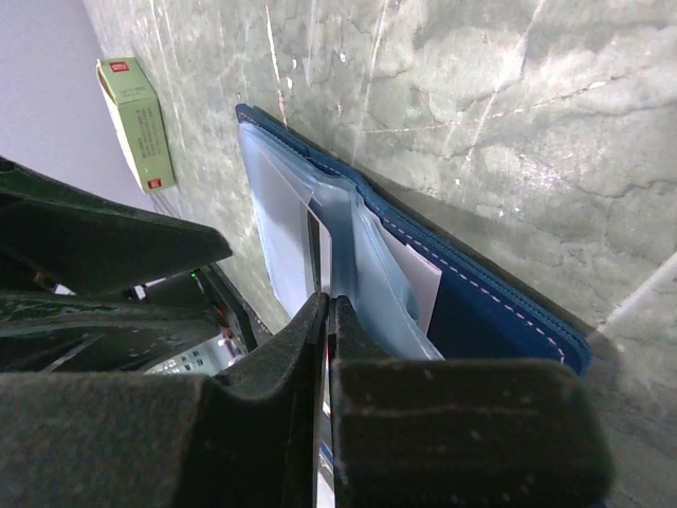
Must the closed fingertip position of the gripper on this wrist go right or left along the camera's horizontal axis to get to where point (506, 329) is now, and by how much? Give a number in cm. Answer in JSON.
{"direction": "right", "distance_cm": 3.9}

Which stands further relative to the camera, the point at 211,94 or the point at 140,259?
the point at 211,94

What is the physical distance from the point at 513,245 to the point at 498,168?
0.017 metres

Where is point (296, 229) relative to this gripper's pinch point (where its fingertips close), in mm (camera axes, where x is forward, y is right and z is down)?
(3, -15, -25)

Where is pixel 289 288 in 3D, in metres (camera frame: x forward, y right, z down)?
(0.185, -0.025, 0.017)

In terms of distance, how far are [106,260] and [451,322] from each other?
0.131 m

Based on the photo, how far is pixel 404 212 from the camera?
0.116 m

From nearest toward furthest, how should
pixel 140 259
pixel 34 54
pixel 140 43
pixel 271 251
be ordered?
pixel 140 259 → pixel 271 251 → pixel 140 43 → pixel 34 54

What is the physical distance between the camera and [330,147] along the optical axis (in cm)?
13.6

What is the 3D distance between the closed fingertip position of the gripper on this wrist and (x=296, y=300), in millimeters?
38

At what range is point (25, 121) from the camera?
1.716ft

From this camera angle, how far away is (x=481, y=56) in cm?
7.7

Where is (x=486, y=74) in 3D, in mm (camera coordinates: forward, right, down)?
(78, 26, -33)

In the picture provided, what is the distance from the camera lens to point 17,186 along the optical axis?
0.454ft

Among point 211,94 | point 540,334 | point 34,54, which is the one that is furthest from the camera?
point 34,54

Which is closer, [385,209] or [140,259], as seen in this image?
[385,209]

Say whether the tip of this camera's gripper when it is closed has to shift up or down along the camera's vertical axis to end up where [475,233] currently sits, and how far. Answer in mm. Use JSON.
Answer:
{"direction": "up", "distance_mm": 21}

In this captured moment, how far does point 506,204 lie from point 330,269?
6.5cm

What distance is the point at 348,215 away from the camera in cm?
12.4

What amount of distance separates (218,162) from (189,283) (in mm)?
191

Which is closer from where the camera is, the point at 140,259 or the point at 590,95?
the point at 590,95

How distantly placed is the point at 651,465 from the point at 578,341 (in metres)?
0.027

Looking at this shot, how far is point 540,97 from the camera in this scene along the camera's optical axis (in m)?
0.071

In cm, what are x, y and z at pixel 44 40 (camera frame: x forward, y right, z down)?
(50.1, -36.7, -25.6)

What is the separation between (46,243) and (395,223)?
12.7 cm

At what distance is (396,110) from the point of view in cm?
10.3

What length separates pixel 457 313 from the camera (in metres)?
0.104
